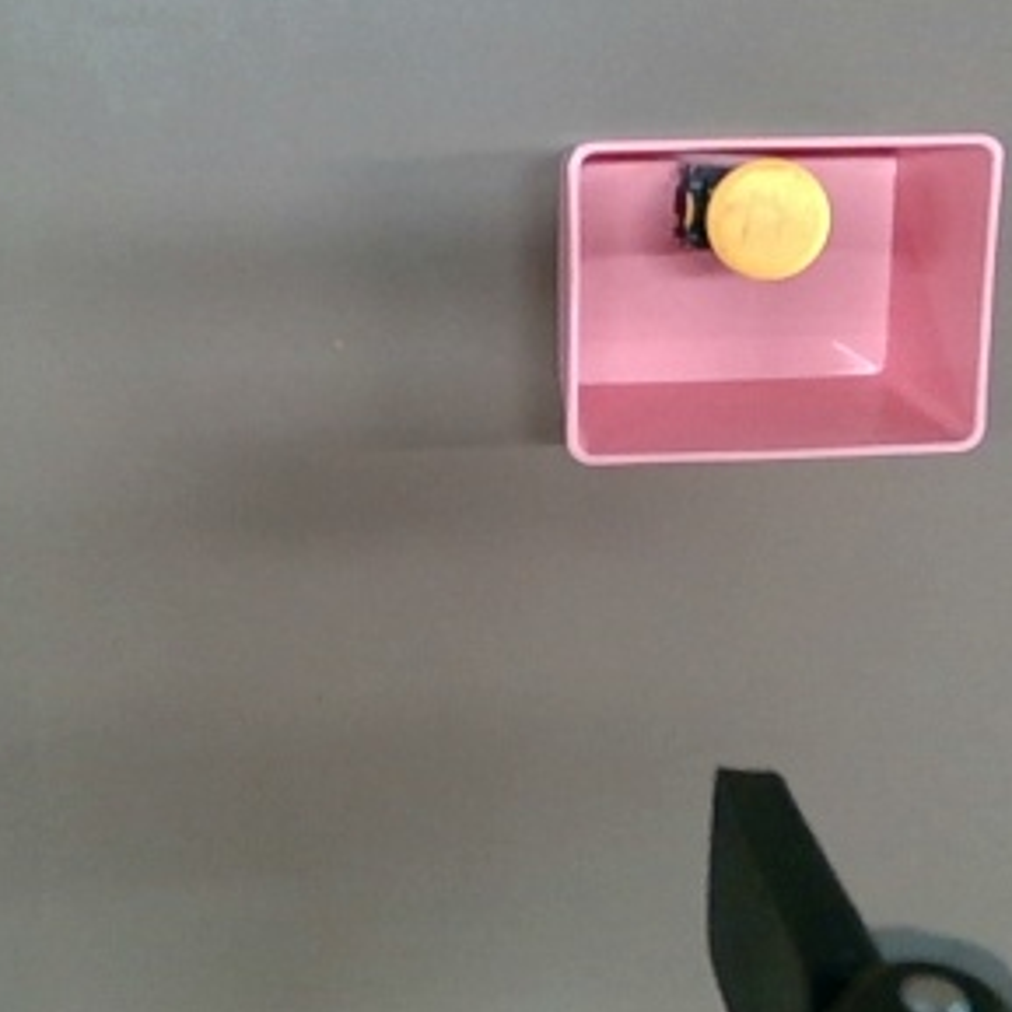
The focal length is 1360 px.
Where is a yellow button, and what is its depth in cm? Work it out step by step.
Location: (768, 225)
Opposite edges: (709, 218), (828, 218)
Size in the image = 828 - 709 = 119 px
True size ~ 3.8 cm
Depth = focal length * true size / size in the image = 1360 * 3.8 / 119 = 43.4 cm
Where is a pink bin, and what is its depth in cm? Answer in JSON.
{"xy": [691, 358], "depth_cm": 52.5}
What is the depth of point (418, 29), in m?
0.50
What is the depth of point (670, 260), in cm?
51.7
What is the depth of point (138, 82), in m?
0.49
